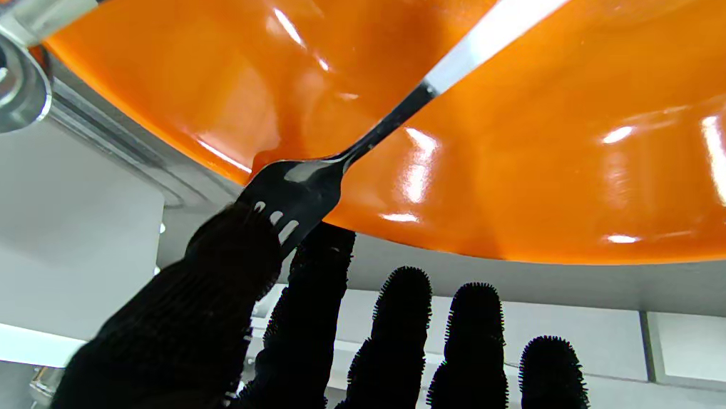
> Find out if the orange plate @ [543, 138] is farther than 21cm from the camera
No
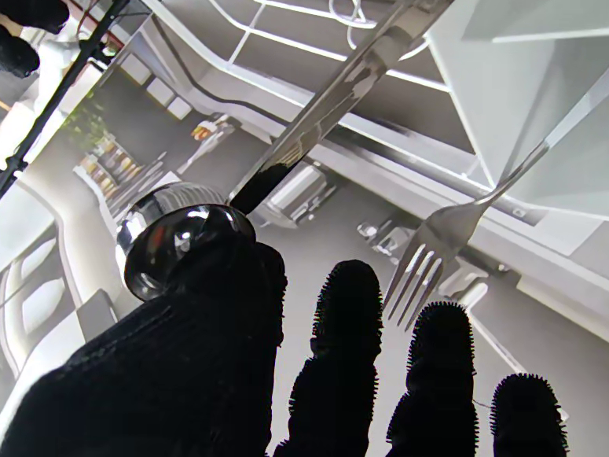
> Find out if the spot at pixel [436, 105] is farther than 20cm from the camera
Yes
